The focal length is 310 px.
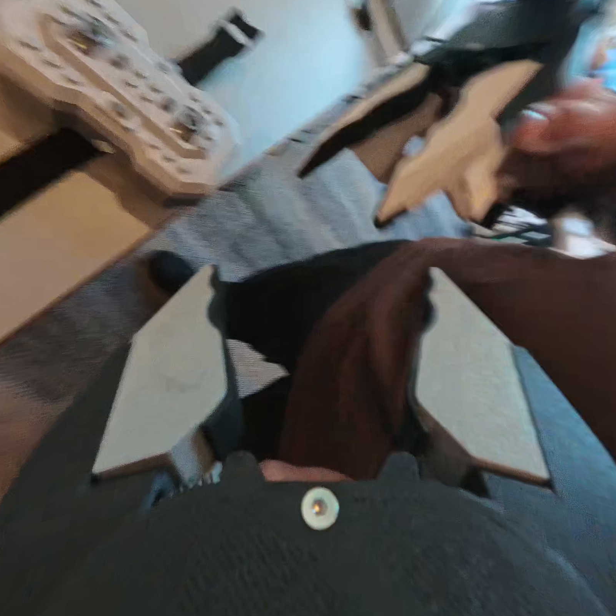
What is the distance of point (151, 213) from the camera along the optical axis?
18.1 cm

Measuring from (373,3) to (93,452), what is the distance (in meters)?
0.517

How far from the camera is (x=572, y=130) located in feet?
0.505

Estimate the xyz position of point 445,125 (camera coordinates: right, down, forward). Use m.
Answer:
(0.065, -0.085, 0.137)

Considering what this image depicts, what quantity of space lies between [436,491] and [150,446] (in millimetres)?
55

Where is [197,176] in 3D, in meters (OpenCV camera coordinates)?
(-0.058, -0.071, 0.166)

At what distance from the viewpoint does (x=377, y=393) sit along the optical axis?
0.184 metres

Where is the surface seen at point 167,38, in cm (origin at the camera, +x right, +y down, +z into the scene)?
(-8.9, -17.3, 19.5)

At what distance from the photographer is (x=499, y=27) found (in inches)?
6.11

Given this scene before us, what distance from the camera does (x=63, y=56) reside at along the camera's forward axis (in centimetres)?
13.2

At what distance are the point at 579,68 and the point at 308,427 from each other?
242 mm

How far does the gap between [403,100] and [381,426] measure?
195 mm

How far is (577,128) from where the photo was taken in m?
0.154

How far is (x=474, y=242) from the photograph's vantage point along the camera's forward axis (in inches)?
10.76

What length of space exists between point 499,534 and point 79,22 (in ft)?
0.727

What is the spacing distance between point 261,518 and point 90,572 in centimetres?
2.4

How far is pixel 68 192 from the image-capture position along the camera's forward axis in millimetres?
157

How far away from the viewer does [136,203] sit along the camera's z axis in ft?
0.579
